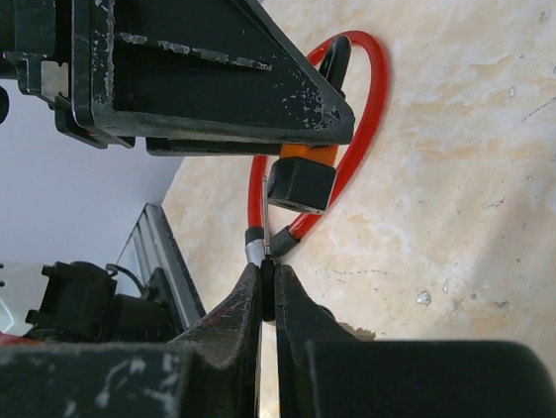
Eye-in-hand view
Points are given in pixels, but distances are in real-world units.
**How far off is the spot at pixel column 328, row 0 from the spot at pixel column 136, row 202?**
19 inches

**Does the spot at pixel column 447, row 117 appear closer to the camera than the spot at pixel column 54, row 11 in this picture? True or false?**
False

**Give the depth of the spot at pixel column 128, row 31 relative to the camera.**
5 inches

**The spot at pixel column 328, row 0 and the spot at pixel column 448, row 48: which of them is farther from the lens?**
The spot at pixel column 328, row 0

